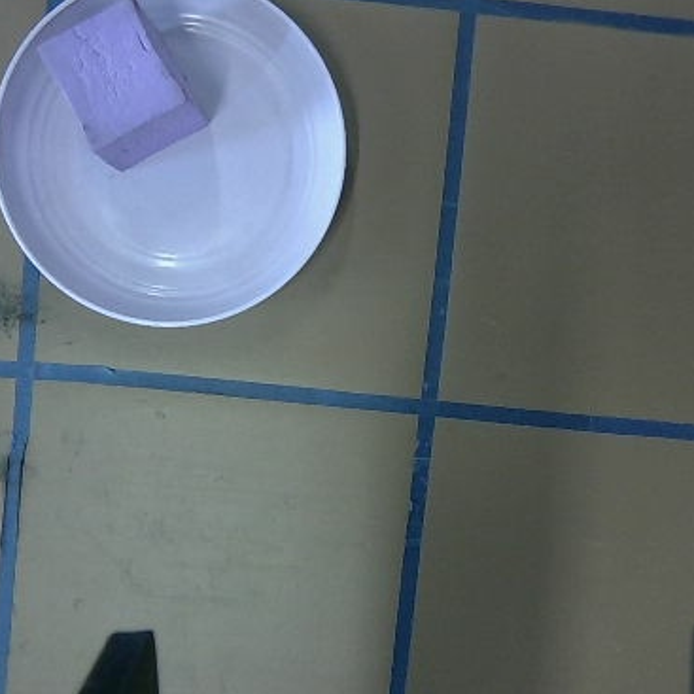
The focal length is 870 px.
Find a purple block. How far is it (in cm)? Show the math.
Position in the image: (110, 65)
Edge pixels: (86, 20), (159, 150)
Span in the image = sqrt((159 - 86)^2 + (150 - 20)^2) = 149 px
Real span ≈ 7.7 cm
Depth = focal length * real span / span in the image = 870 * 7.7 / 149 = 45.0 cm
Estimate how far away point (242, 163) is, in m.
0.51
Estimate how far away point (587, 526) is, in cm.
52.8
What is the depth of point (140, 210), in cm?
51.3
